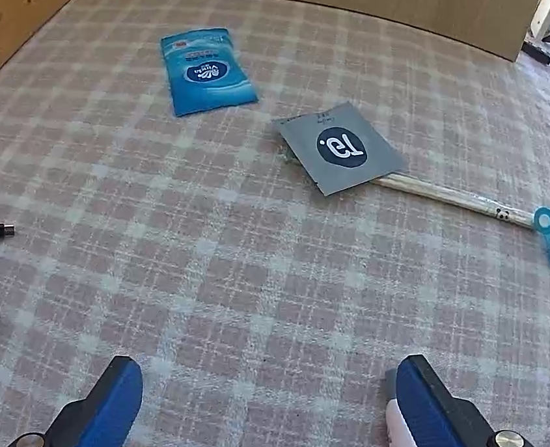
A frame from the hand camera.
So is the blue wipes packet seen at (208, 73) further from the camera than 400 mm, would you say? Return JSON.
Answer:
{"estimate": false}
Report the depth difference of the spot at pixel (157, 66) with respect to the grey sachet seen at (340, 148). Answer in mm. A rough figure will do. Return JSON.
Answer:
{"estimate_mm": 52}
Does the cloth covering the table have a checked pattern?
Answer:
Yes, it's checked.
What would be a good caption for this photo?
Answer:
A robot gripper reaches over a plaid tablecloth scattered with small packets and a wrapped stick.
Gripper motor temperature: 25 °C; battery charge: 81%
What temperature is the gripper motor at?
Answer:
25 °C
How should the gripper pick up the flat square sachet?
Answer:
Pinch it gently by an edge.
